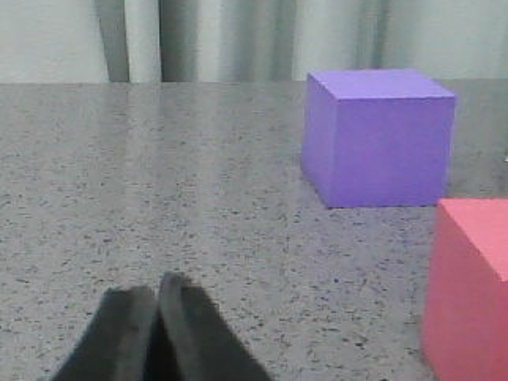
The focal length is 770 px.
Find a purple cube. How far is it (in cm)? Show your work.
Location: (377, 138)
Opposite edges: (305, 137), (450, 137)
Span in the image = 450 - 305 = 145 px
True span ≈ 7.9 cm
Distance = focal length * true span / span in the image = 770 * 7.9 / 145 = 42.0 cm
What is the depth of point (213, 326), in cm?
10.3
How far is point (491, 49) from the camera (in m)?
0.656
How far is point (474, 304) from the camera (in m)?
0.236
